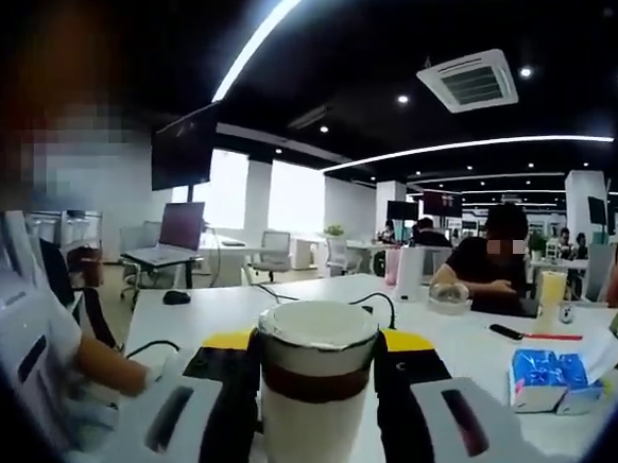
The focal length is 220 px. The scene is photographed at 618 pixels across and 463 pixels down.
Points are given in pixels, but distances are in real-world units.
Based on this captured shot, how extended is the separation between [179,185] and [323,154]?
4.742 metres

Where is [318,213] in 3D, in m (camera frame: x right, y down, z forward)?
(0.249, -0.483, 6.144)

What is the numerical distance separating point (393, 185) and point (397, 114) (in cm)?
298.1

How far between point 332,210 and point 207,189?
132.11 inches

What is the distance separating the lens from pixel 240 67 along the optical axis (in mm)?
1795

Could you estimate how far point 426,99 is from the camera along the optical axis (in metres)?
2.505

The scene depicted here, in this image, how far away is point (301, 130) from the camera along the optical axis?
4.245m

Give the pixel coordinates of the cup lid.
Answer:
(319,324)

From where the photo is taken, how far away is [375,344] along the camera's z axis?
93 millimetres

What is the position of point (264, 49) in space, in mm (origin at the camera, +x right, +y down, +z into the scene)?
(-540, -2161, 1972)

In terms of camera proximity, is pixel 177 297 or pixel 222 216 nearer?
pixel 177 297

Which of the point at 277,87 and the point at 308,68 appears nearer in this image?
the point at 308,68

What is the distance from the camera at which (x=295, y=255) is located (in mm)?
4859

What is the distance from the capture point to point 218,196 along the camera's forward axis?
14.765ft

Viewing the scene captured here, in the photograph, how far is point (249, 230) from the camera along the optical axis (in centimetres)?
497.4

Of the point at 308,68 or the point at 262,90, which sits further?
the point at 262,90

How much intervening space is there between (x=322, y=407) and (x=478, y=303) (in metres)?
0.867

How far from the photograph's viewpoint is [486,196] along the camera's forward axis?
470.0cm

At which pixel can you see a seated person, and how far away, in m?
[488, 263], 0.766 m
